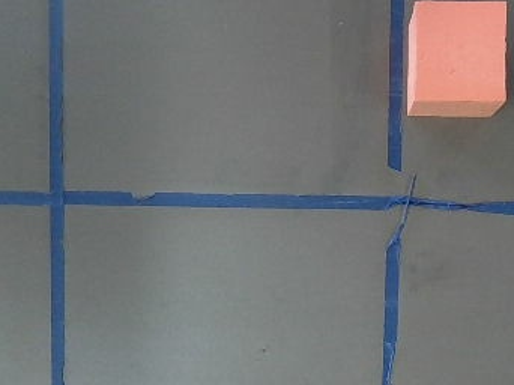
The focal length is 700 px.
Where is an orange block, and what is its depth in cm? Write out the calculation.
Pixel: (457, 36)
Edges: (409, 59), (504, 59)
Size in the image = 504 - 409 = 95 px
Real size: about 5.8 cm
Distance = focal length * real size / size in the image = 700 * 5.8 / 95 = 42.7 cm
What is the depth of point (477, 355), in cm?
50.3
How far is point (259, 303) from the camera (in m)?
0.501
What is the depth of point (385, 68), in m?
0.488
